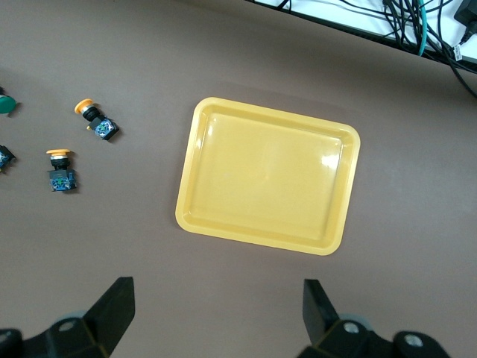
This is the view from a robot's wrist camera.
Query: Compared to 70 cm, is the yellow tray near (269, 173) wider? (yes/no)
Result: No
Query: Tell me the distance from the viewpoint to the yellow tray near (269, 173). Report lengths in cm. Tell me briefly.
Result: From the lens, the yellow tray near (269, 173) is about 59.2 cm away.
